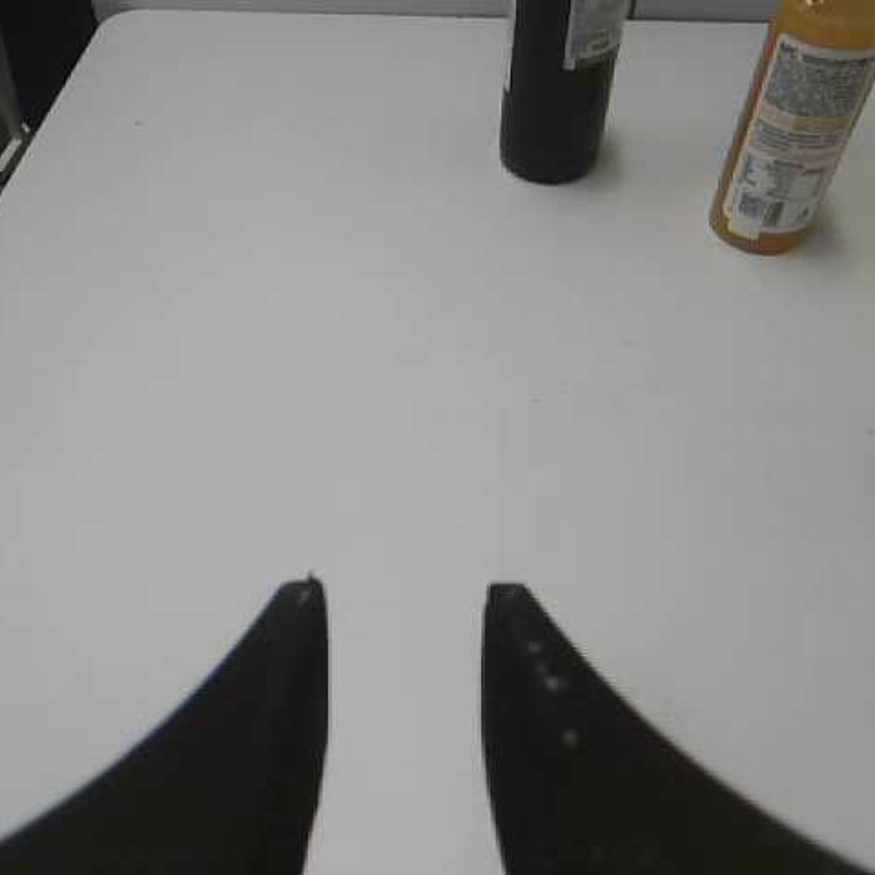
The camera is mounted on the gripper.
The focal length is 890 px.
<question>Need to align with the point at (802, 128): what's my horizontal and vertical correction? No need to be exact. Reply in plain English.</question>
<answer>The end effector points straight at the point at (802, 128) after shifting 0.19 m right and 0.04 m up.</answer>
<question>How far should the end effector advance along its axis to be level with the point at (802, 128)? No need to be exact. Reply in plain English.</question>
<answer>Along the gripper's pointing direction, the point at (802, 128) lies ahead of the fingertips by 0.34 m.</answer>
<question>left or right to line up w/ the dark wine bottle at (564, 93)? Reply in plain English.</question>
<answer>For alignment with the dark wine bottle at (564, 93), the direction of travel is right.</answer>
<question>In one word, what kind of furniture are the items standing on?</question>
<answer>Table</answer>
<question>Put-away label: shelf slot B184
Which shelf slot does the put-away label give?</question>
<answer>The label gives shelf slot B184.</answer>
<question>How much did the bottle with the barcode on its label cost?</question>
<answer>The photo doesn't show what that bottle cost, so I can't tell.</answer>
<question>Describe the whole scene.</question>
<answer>Two bottles, one dark and one orange-yellow, stand near the far side of a mostly empty, pale tabletop. Both have printed labels, and their tops are cut off by the edge of the photo. The two black fingers of a gripper reach in from the bottom.</answer>
